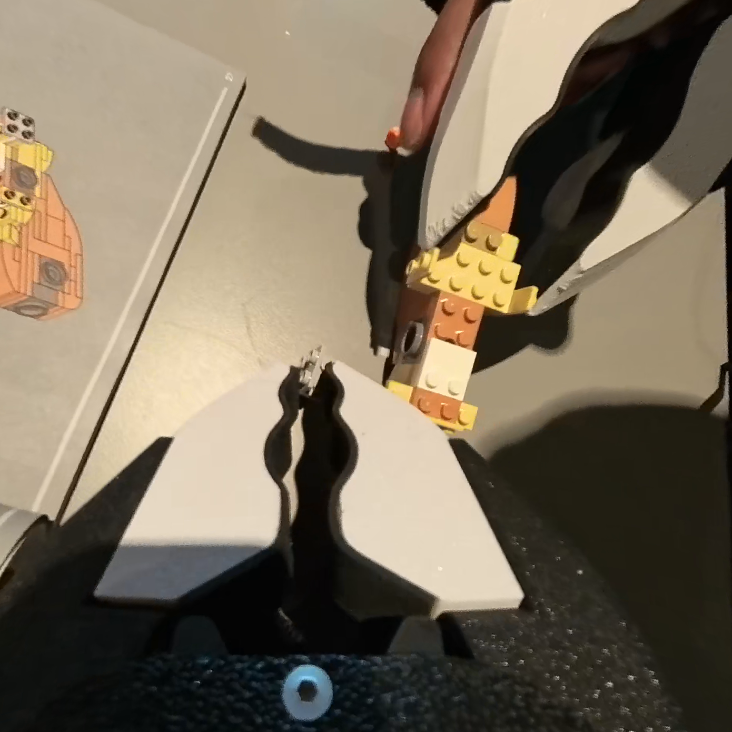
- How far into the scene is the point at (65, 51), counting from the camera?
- 15.4 centimeters.
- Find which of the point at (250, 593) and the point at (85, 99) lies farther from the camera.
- The point at (85, 99).
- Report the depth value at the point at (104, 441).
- 12.1 centimeters.
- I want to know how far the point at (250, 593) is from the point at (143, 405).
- 8.7 centimeters.
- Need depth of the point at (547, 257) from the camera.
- 14.6 centimeters.
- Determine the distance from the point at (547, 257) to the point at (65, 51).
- 18.6 centimeters.
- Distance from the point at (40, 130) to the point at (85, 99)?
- 2.1 centimeters.
